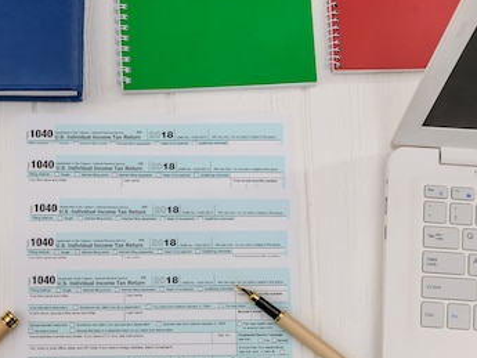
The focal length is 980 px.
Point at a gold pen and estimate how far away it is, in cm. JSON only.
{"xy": [309, 339], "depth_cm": 70.4}
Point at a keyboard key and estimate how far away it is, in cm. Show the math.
Location: (450, 289)
Opposite edges: (423, 286), (476, 290)
Size in the image = sqrt((476 - 423)**2 + (290 - 286)**2) = 53 px
True size ~ 3.7 cm
Depth = focal length * true size / size in the image = 980 * 3.7 / 53 = 68.4 cm
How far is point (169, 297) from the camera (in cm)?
72.2
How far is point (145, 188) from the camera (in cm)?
73.3
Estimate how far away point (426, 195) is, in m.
0.707
